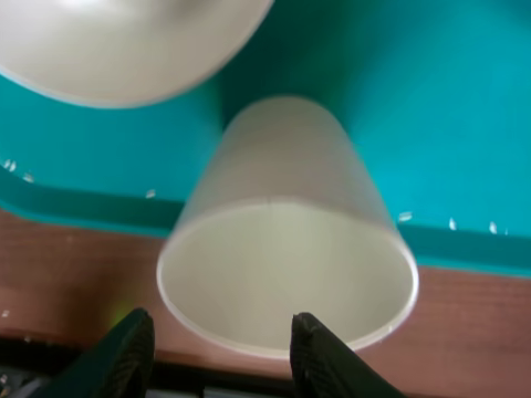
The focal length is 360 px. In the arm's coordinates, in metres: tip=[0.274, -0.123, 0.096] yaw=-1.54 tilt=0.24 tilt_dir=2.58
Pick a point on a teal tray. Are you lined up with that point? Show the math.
Teal tray: at (441, 76)
Spot straight below the gripper: (250, 144)
Offset right in the picture ≈ 0.075 m
Offset up in the picture ≈ 0.038 m
Picture right, in the arm's axes = (cos(yaw), sin(yaw)) = (cos(-1.54), sin(-1.54)) = (0.031, -1.000)
Picture up, in the arm's axes = (-sin(yaw), cos(yaw)) = (1.000, 0.031)
Move = offset right · picture right + offset up · picture up = 0.075 · (0.031, -1.000) + 0.038 · (1.000, 0.031) = (0.040, -0.074) m
New position = tip + move = (0.274, -0.123) + (0.040, -0.074) = (0.314, -0.197) m
Length of the move = √(0.040² + (-0.074)²) = 0.084 m
Lined up (within 0.02 m)? 0.084 ≥ 0.02, so no
